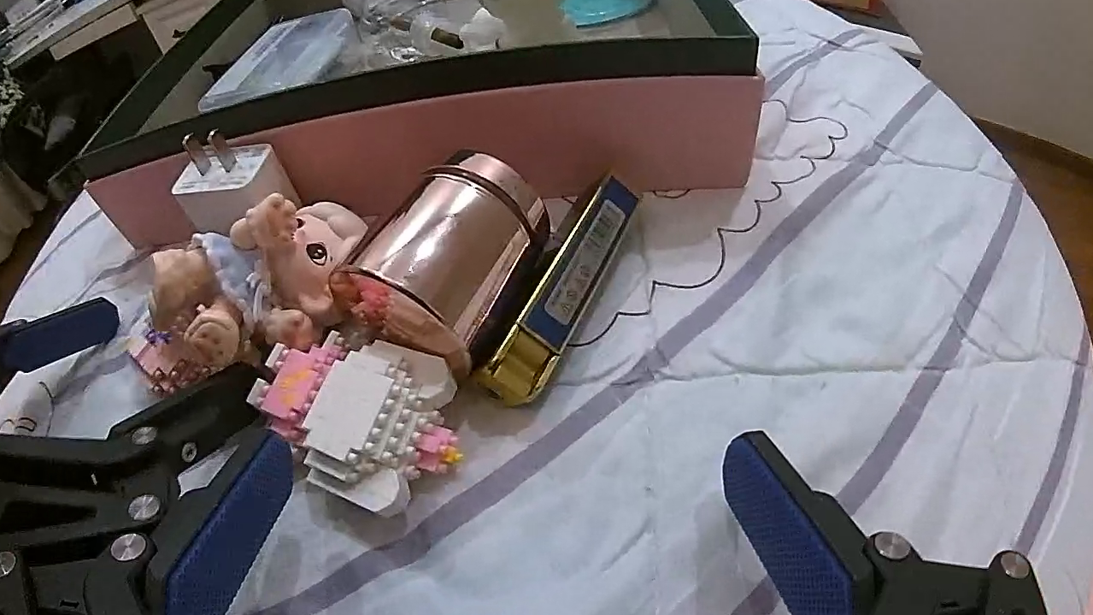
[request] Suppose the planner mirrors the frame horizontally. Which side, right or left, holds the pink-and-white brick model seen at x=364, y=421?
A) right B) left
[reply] A)
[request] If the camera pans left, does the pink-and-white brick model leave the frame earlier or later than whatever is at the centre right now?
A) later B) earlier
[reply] A)
